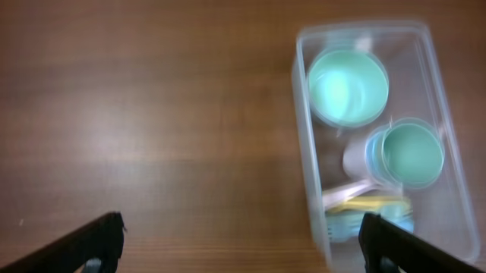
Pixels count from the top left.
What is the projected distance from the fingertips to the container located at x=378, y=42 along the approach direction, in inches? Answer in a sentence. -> To be level with the container located at x=378, y=42, the gripper must still advance 13.4 in.
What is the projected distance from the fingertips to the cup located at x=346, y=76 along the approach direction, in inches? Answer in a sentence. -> To be level with the cup located at x=346, y=76, the gripper must still advance 13.5 in.
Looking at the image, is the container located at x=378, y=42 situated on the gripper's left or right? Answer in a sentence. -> From the hand's current position, the container located at x=378, y=42 is to the right.
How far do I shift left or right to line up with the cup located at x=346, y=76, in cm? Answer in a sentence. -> The side-to-side move that centers the gripper on the cup located at x=346, y=76 is 17.1 cm right.
